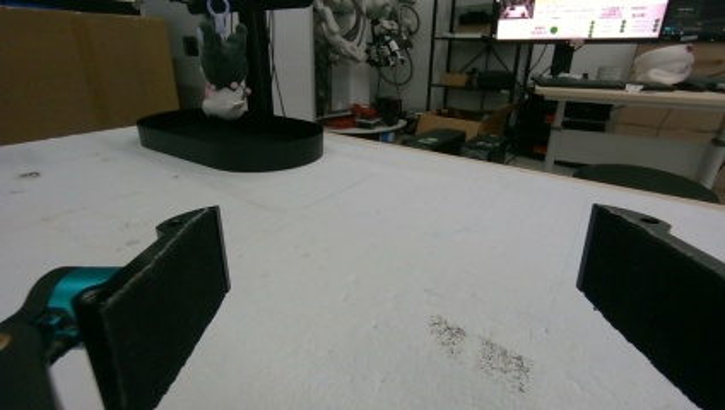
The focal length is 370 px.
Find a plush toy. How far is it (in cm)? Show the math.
Pixel: (224, 69)
Opposite edges: (224, 39), (227, 117)
Apparent span = √((227 − 224)² + (117 − 39)²) = 78 px
Real span ≈ 10.6 cm
Depth = focal length × real span ÷ apparent span = 370 × 10.6 ÷ 78 = 50.3 cm
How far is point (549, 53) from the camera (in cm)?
274.1
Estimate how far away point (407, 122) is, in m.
3.29
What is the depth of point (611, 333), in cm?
18.6
